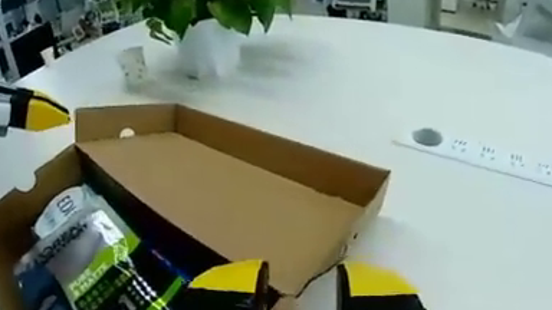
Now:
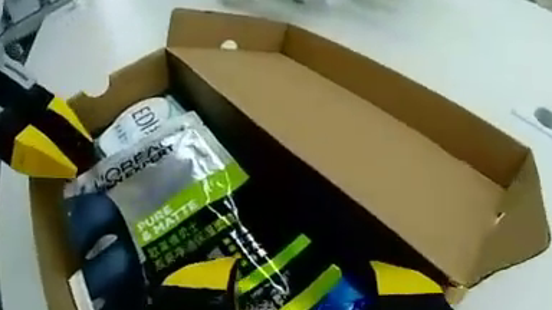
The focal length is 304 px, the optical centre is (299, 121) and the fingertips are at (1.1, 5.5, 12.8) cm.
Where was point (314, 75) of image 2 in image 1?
[199, 146]
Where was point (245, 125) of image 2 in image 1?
[134, 203]
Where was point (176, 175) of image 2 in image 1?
[91, 246]
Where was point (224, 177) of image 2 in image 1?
[124, 242]
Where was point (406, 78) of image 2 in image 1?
[271, 136]
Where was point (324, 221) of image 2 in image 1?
[195, 264]
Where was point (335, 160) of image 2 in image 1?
[206, 217]
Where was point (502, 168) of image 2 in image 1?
[363, 192]
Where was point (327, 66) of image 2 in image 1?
[209, 137]
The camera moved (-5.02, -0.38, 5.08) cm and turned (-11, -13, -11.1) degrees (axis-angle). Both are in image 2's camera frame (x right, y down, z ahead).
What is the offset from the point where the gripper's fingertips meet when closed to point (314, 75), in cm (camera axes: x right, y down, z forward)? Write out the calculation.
Match in image 1: (199, 146)
Lens distortion: too large to triangulate
Depth by eye ≈ 31.8 cm
Right of the camera = (x − centre x) × depth ÷ focal length = (314 − 299) × 31.8 ÷ 304 = 1.6 cm
Down from the camera = (y − centre y) × depth ÷ focal length = (75 − 121) × 31.8 ÷ 304 = -4.8 cm
Offset = (right, down, depth) − fingertips = (1.6, -4.8, 31.8) − (1.1, 5.5, 12.8) = (0.5, -10.3, 19.0) cm
Between the fingers? no
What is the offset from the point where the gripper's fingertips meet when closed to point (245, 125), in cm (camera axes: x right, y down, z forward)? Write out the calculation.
Match in image 1: (134, 203)
Lens distortion: too large to triangulate
Depth by eye ≈ 18.3 cm
Right of the camera = (x − centre x) × depth ÷ focal length = (245 − 299) × 18.3 ÷ 304 = -3.3 cm
Down from the camera = (y − centre y) × depth ÷ focal length = (125 − 121) × 18.3 ÷ 304 = 0.2 cm
Offset = (right, down, depth) − fingertips = (-3.3, 0.2, 18.3) − (1.1, 5.5, 12.8) = (-4.4, -5.3, 5.5) cm
Between the fingers? no
